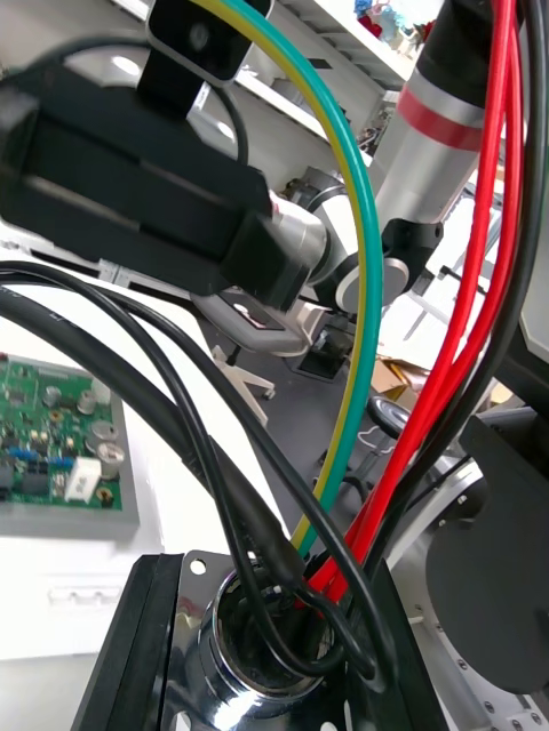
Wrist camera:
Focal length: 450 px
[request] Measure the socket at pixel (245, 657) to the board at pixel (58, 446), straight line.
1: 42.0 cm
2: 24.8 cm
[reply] 2: 24.8 cm
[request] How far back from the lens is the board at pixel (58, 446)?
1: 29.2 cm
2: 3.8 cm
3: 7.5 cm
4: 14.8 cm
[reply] 1: 29.2 cm
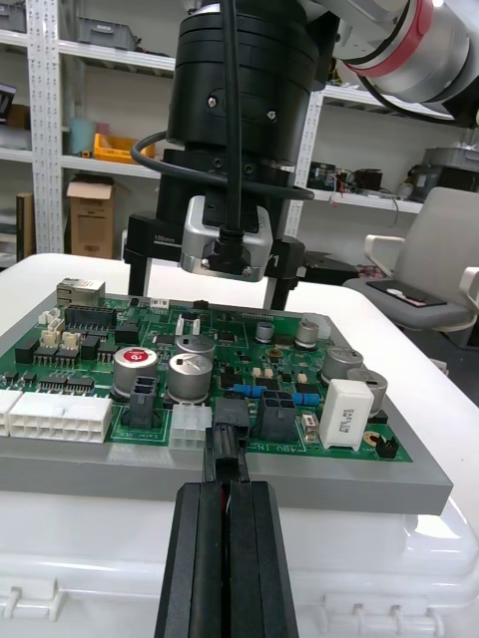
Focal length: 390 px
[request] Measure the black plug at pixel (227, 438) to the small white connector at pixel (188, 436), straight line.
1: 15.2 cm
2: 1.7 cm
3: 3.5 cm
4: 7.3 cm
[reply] 2: 1.7 cm
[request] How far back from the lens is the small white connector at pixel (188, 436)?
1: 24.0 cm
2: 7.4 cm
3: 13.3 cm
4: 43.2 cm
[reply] 3: 13.3 cm
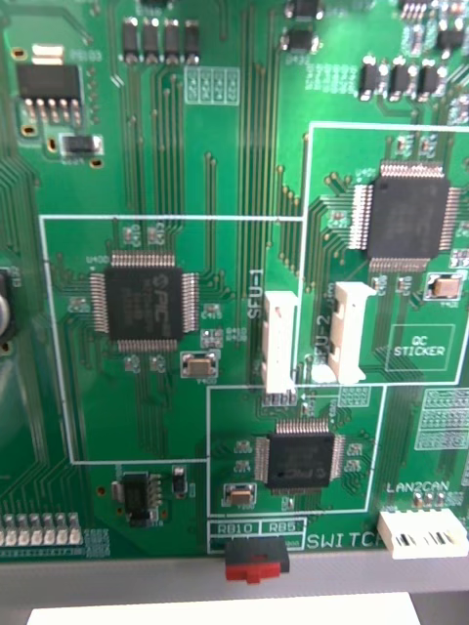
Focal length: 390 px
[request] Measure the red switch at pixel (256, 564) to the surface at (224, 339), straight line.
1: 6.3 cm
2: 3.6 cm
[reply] 2: 3.6 cm
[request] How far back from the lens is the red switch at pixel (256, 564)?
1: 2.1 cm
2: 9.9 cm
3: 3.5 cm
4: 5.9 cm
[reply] 4: 5.9 cm
